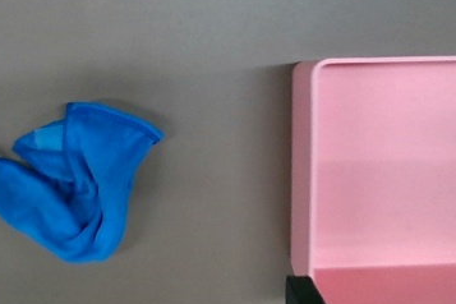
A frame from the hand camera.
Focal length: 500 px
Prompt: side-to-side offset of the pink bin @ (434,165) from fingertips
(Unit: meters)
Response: 0.283 meters to the right, more or less.

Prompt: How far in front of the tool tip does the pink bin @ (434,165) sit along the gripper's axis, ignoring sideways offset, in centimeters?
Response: 33.6 centimeters or so.

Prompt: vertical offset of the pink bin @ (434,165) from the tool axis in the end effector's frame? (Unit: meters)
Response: It's 0.040 meters down.

